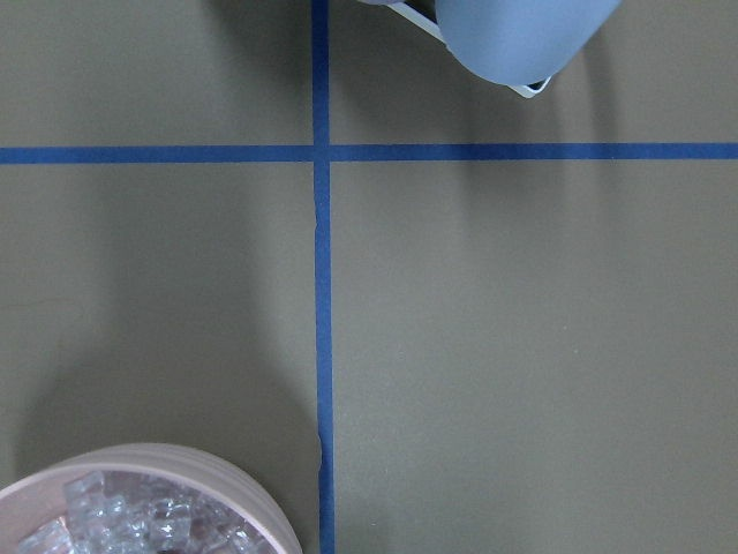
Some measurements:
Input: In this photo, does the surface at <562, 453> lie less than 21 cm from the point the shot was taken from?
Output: No.
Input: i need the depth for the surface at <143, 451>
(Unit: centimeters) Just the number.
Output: 28.6
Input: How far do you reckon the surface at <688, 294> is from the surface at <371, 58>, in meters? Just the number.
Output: 0.253
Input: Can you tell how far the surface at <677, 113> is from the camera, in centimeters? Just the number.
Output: 33.2
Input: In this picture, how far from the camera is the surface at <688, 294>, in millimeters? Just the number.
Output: 346
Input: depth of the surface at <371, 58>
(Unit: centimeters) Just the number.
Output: 32.5
